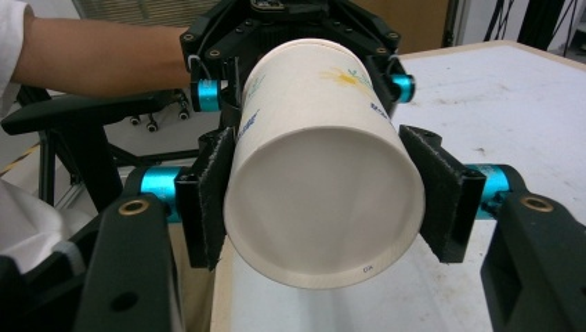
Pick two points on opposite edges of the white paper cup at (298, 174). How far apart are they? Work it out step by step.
Actual size ≈ 5.2 cm
Edge pixels: (223, 213), (392, 127)
Apparent size = √((392 - 223)² + (213 - 127)²) = 190 px
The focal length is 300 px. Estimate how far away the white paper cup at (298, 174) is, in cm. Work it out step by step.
Distance = focal length · actual size / apparent size = 300 · 5.2 / 190 = 8.2 cm
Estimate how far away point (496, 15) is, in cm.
115.8
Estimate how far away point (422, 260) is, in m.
0.217
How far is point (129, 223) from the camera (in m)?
0.064
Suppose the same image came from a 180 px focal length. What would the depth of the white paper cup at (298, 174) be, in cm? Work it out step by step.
Distance = focal length · actual size / apparent size = 180 · 5.2 / 190 = 4.9 cm
